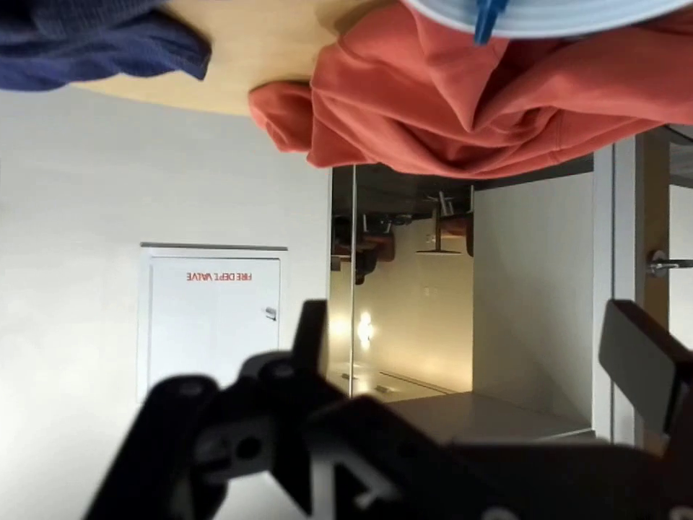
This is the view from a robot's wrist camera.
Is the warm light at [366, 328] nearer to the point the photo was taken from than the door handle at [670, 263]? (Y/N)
N
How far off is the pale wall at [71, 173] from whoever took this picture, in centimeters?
257.0 centimeters
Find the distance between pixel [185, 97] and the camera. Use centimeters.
66.5 centimeters
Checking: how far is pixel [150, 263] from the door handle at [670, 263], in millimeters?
2280 millimeters
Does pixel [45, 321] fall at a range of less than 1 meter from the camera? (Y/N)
N
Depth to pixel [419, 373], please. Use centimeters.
511.5 centimeters
